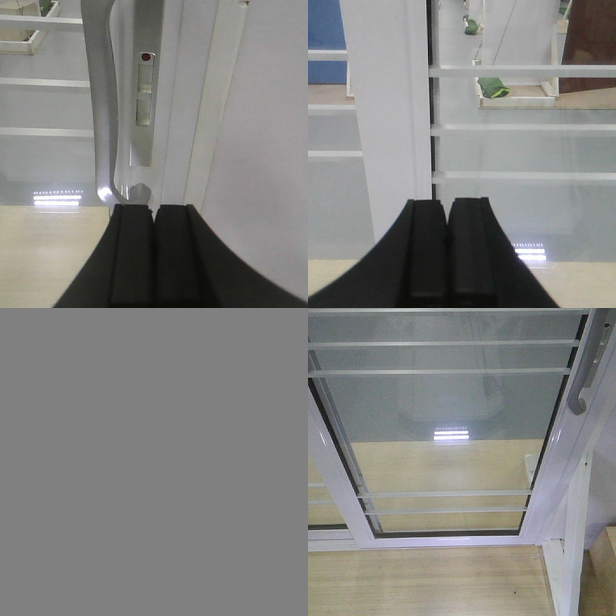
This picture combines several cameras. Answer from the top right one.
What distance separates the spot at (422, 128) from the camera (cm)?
Somewhere near 34.5 cm.

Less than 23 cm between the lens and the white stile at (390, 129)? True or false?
False.

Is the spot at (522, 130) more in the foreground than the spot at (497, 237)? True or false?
False.

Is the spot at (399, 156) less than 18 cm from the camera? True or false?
False.

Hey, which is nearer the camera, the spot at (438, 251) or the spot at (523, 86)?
It's the spot at (438, 251).

